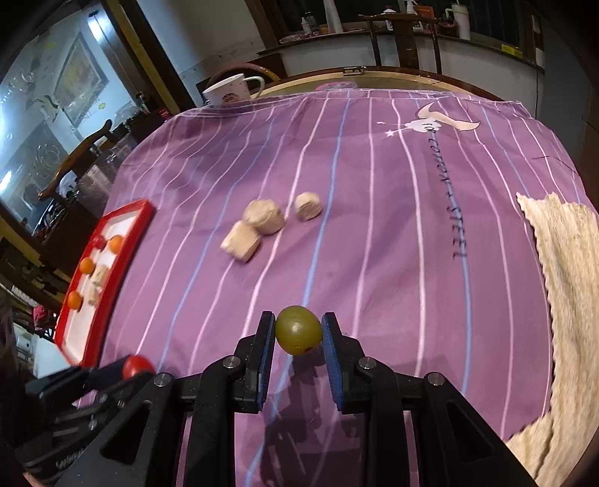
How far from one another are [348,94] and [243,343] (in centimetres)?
47.1

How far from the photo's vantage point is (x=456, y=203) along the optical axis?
174 mm

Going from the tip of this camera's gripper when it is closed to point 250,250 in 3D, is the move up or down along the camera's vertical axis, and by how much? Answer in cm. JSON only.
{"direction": "up", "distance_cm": 4.4}

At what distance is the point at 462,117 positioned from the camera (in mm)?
237

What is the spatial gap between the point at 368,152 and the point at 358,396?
0.262m

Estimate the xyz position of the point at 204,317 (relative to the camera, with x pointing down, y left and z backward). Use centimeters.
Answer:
(5.4, 8.3, -19.4)

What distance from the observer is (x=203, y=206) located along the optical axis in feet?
0.929

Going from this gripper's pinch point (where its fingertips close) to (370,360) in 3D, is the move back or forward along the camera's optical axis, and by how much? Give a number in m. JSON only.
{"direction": "back", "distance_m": 0.050}

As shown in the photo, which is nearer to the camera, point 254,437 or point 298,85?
point 254,437

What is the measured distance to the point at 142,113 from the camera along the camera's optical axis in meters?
1.065

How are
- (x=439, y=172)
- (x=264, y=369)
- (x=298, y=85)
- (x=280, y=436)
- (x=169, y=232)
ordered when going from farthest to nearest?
(x=298, y=85), (x=169, y=232), (x=439, y=172), (x=280, y=436), (x=264, y=369)

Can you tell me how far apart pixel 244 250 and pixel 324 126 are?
0.248m

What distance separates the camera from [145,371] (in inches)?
5.10

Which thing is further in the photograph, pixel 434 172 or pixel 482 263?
pixel 434 172

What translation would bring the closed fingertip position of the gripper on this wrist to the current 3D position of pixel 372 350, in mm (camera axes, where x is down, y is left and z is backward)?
(26, -51, -13)

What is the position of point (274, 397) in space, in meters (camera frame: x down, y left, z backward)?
(0.098, 0.015, -0.141)

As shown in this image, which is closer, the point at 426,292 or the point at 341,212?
the point at 426,292

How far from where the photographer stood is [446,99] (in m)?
0.269

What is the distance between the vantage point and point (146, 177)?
397 millimetres

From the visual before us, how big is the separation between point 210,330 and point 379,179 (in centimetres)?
22.2

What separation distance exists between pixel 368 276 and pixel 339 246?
38mm

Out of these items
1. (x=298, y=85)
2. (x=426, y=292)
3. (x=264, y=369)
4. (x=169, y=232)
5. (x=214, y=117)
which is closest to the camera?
(x=264, y=369)

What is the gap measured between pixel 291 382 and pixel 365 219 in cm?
14.9

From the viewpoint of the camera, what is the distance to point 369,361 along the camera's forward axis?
7.9cm

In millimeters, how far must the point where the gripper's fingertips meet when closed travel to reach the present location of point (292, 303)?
49

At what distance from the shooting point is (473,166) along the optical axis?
19.4 cm

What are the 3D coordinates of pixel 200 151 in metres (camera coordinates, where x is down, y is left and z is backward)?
(-0.215, 0.192, -0.400)
